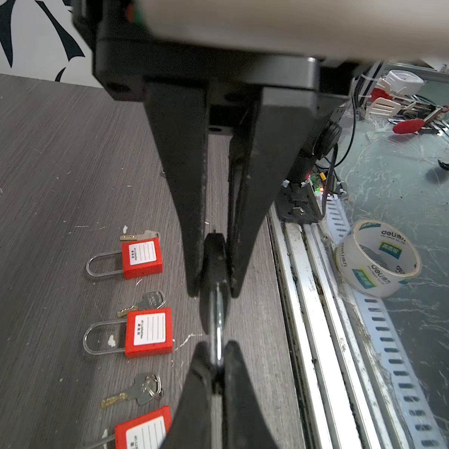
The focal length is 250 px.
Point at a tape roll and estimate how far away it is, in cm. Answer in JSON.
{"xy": [372, 239], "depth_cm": 36.6}
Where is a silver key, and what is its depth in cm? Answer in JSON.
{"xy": [144, 390], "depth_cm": 23.6}
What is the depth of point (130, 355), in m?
0.244
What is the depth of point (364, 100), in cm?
66.4
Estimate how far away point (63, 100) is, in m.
0.532
